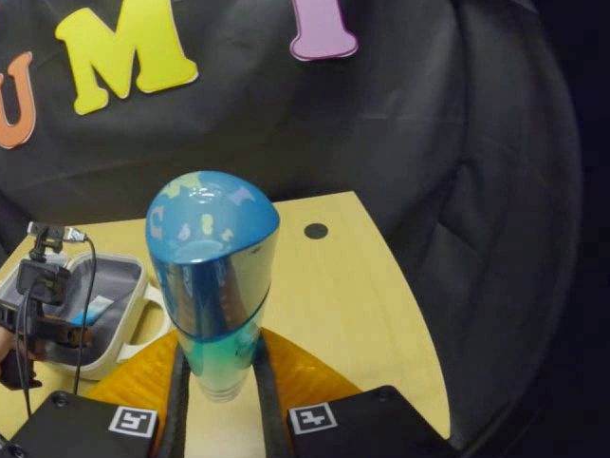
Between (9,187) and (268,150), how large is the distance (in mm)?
967

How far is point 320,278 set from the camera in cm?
57.8

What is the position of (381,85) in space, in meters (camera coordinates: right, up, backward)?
(0.211, 0.381, -0.637)

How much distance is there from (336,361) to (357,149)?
1.838ft

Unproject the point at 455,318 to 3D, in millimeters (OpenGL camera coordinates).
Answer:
(637, -420, -1054)

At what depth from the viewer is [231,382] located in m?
0.125

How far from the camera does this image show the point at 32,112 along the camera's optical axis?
530 mm

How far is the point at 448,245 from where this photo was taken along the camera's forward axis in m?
1.030

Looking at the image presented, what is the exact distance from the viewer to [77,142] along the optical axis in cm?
60.7

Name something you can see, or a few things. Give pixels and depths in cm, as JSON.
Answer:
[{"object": "wooden table", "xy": [352, 322], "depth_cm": 49.3}, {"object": "suitcase", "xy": [129, 322], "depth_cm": 41.5}, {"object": "shiny blue bottle", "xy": [212, 265], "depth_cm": 6.1}]

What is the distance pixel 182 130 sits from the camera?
0.624 meters

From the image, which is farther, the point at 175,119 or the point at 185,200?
the point at 175,119

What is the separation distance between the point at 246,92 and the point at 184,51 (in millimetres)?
180

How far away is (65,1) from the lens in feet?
1.128

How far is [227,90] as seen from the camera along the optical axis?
0.577 meters

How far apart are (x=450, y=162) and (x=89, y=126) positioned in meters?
1.054

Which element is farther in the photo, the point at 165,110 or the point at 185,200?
the point at 165,110
